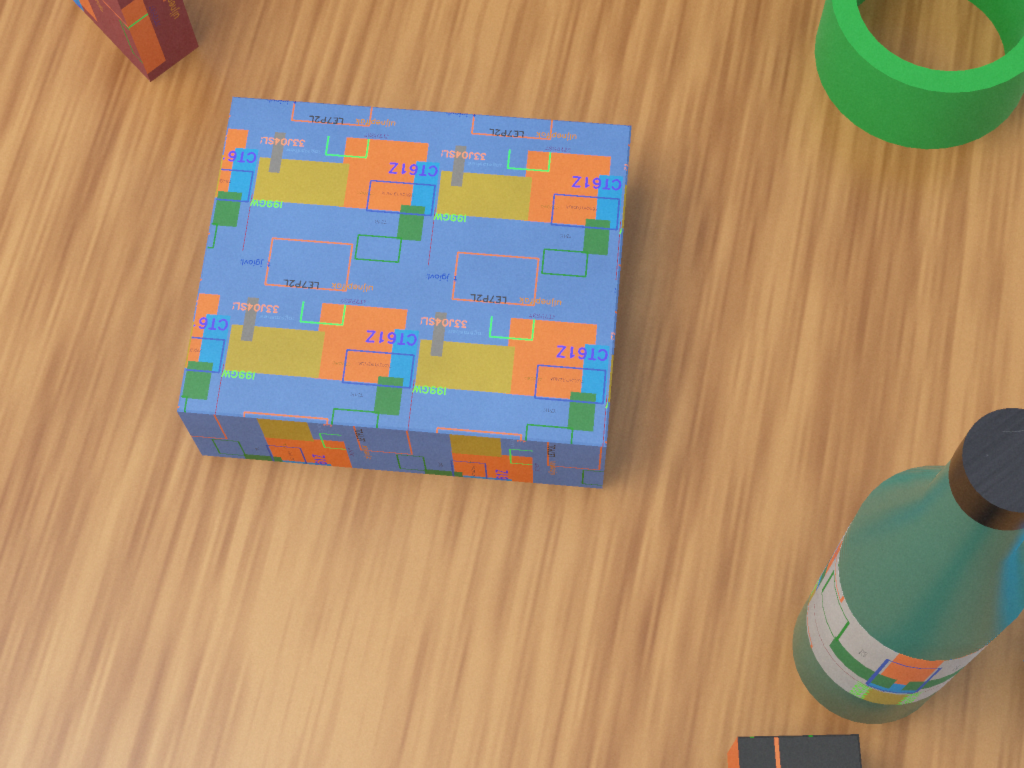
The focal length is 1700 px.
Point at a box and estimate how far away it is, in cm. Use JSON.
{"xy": [410, 292], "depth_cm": 67.8}
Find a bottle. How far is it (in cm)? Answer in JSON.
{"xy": [919, 579], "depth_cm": 51.9}
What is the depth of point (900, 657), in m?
0.563
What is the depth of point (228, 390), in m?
0.664
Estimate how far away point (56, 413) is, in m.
0.719
